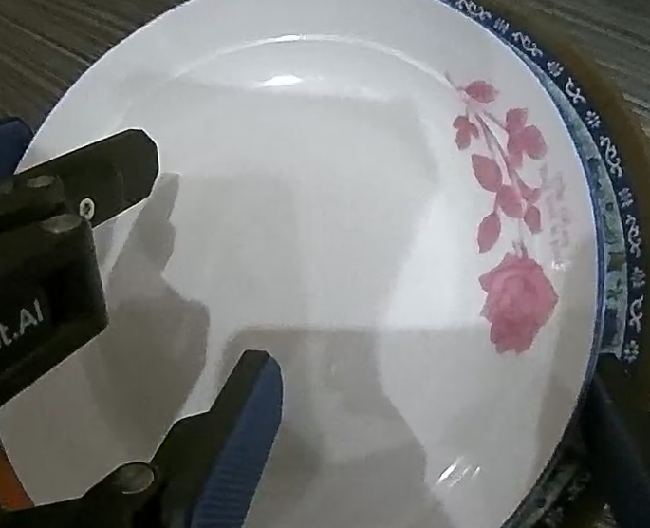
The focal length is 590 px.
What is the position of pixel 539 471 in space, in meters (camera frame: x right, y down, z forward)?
(0.040, 0.042, 0.105)

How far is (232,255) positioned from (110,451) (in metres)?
0.07

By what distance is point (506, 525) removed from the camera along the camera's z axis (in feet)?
0.34

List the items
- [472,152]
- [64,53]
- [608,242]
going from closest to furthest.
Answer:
[608,242] → [472,152] → [64,53]

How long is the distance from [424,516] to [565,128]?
9.1 cm

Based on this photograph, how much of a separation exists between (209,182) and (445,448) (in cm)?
9.8

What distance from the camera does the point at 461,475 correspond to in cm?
11.9

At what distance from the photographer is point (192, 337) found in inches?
6.28

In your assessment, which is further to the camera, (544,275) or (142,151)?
(142,151)

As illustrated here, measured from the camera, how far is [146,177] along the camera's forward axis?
5.79 inches

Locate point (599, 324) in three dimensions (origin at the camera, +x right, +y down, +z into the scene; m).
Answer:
(0.055, 0.013, 0.110)

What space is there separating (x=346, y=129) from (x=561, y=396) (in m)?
0.09

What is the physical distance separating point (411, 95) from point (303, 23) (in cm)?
4.0

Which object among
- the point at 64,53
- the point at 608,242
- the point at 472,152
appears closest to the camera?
the point at 608,242

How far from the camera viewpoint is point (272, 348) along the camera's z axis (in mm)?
152

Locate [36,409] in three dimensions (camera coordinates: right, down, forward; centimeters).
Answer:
(-8.2, 4.1, 14.8)

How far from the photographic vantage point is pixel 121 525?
7.3 centimetres

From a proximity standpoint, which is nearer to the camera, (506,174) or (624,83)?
(506,174)

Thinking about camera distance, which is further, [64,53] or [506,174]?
[64,53]

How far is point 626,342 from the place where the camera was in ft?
0.37

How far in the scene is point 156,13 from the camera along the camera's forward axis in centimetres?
22.8

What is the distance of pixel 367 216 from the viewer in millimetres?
152
